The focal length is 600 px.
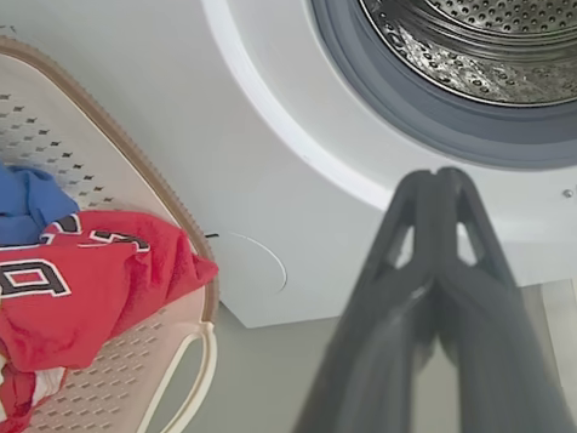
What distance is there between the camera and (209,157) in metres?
0.601

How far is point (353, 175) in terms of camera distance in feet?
1.885

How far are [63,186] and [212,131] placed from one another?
0.127 meters

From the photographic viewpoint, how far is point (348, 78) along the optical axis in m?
0.507

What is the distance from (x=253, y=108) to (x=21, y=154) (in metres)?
0.185

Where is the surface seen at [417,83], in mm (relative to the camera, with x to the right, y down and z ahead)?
(111, -119, 522)

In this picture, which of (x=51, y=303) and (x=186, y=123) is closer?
(x=51, y=303)

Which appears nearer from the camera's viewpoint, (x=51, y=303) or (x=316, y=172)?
(x=51, y=303)

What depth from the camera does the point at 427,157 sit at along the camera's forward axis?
0.536 meters

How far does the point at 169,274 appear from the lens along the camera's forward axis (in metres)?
0.554

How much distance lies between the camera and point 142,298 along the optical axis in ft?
1.792

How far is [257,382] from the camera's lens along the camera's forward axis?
2.755 ft

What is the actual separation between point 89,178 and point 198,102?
10.8 centimetres

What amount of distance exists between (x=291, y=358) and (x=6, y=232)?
1.621ft

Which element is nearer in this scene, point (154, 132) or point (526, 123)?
point (526, 123)

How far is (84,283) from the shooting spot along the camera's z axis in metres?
0.491

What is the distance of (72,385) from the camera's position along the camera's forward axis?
0.588 metres

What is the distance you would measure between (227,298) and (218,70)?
0.325m

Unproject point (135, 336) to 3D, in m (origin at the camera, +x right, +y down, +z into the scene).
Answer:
(-0.130, 0.103, 0.592)

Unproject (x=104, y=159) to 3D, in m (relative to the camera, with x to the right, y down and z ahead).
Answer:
(-0.147, -0.049, 0.546)

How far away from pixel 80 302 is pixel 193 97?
186mm
